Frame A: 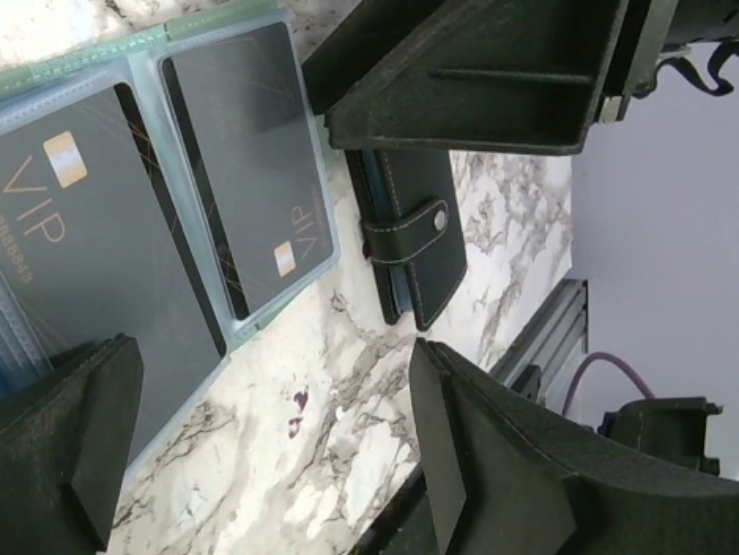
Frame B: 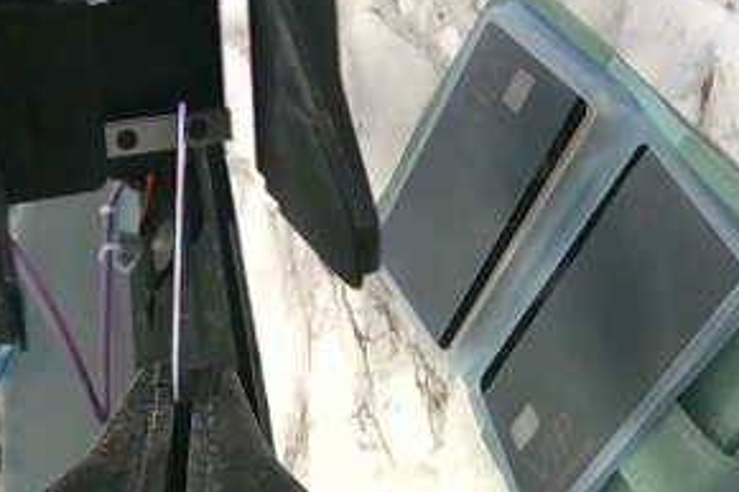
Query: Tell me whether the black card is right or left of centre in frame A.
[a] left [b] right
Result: [a] left
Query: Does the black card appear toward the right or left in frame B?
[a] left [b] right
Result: [b] right
